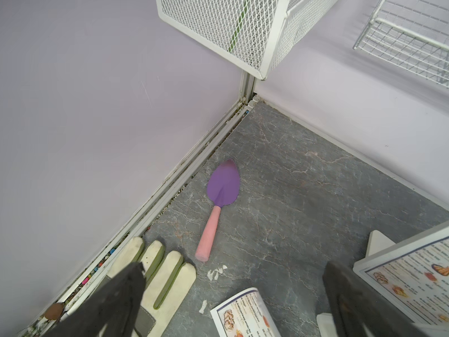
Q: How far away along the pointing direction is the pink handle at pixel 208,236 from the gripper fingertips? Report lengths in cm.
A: about 20.0 centimeters
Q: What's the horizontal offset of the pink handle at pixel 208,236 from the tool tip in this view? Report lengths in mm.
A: left by 41 millimeters
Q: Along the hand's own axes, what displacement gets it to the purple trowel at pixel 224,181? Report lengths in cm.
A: left by 1.1 centimeters, down by 13.8 centimeters and forward by 31.0 centimeters
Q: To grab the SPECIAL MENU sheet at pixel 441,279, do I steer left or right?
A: right
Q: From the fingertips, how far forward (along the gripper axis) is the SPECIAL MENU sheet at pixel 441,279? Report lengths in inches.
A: about 4.8 inches
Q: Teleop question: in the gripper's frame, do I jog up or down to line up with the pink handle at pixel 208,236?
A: down
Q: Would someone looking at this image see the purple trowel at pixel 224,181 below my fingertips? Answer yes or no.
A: no
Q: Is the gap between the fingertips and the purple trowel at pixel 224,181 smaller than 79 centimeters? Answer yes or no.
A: yes
